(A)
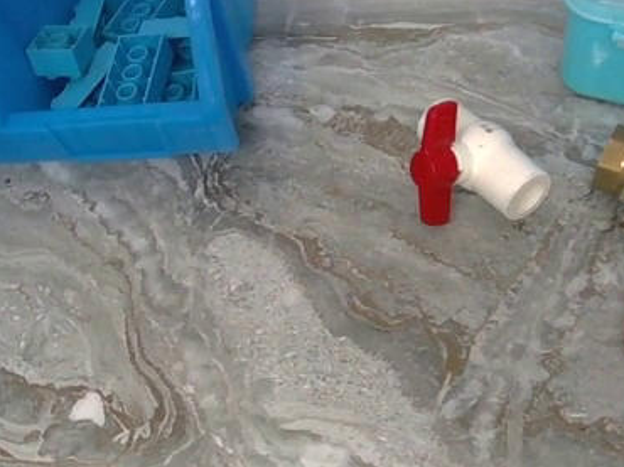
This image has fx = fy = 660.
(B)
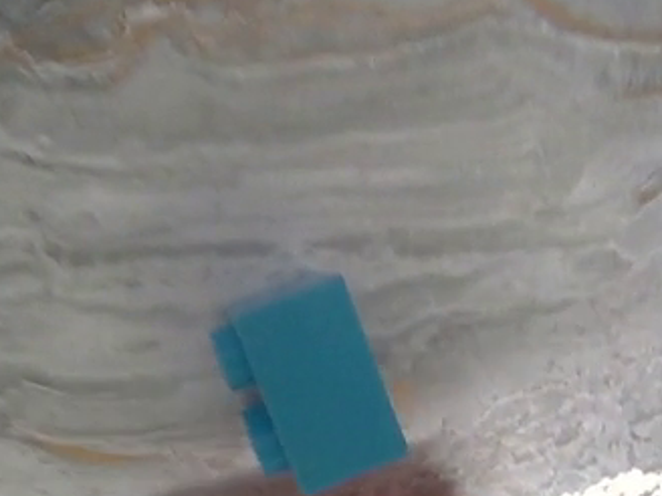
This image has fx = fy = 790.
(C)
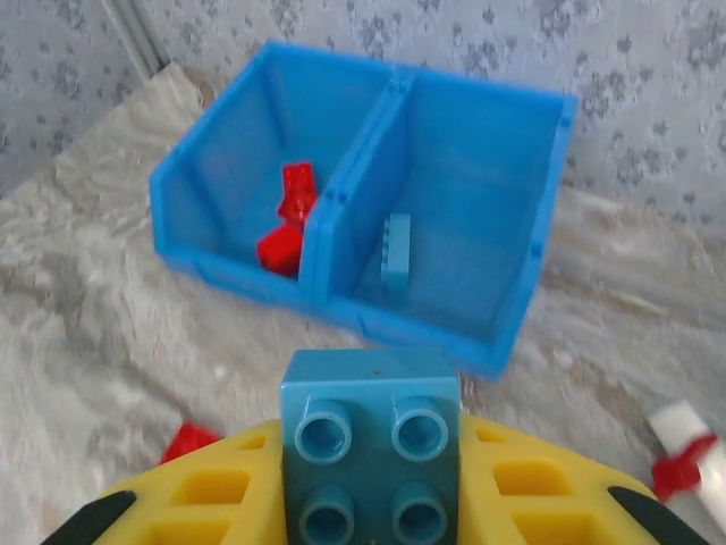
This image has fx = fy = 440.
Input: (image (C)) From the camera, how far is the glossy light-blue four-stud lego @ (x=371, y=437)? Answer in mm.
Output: 77 millimeters
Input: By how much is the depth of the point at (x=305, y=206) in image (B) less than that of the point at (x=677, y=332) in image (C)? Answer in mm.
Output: 218 millimeters
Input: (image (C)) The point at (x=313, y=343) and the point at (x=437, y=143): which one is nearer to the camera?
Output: The point at (x=313, y=343)
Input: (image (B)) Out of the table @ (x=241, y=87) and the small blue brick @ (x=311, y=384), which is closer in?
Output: The small blue brick
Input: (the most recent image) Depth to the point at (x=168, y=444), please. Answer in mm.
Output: 350 millimeters
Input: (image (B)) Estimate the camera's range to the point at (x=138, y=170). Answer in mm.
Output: 154 millimeters
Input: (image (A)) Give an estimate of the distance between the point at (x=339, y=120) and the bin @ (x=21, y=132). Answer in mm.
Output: 198 millimeters
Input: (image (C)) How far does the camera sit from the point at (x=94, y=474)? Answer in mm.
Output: 341 millimeters
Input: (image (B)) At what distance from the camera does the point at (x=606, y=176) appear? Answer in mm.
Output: 170 millimeters
